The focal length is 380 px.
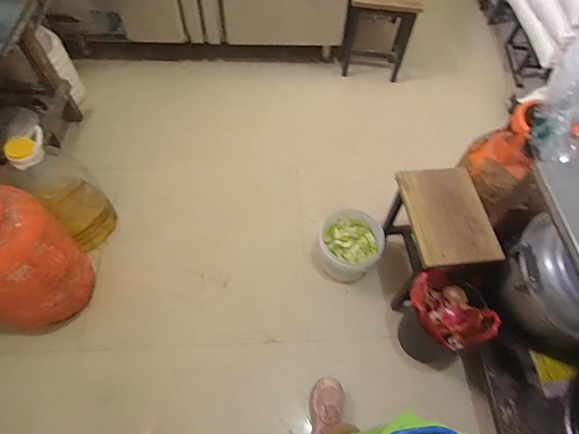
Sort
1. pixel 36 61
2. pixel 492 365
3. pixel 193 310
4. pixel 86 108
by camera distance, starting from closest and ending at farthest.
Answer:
pixel 492 365
pixel 193 310
pixel 36 61
pixel 86 108

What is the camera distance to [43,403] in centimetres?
140.2

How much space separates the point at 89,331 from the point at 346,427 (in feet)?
3.317

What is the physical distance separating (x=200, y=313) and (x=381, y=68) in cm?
170.3

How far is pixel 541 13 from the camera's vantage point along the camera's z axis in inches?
82.41

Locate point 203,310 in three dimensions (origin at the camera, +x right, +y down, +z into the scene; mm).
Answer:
(-342, 376, 1563)

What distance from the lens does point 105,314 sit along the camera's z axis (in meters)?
1.531

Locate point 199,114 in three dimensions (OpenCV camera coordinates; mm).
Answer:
(-477, -552, 2096)

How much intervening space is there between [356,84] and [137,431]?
1899 millimetres

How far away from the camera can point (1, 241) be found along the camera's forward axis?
42.47 inches

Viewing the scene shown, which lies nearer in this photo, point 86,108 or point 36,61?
point 36,61

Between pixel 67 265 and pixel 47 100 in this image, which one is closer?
pixel 67 265

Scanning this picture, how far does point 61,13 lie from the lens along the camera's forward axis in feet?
6.476

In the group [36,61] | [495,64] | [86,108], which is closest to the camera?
[36,61]

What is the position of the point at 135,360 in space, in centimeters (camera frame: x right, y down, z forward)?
(-57.2, 53.8, 147.0)

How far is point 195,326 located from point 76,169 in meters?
0.737

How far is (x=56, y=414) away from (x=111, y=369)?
0.214 metres

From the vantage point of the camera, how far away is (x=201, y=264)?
1630 mm

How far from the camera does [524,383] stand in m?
1.248

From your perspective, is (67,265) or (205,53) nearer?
(67,265)

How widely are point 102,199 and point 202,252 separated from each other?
1.460ft

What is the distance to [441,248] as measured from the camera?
1142mm

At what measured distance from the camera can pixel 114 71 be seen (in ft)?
7.540
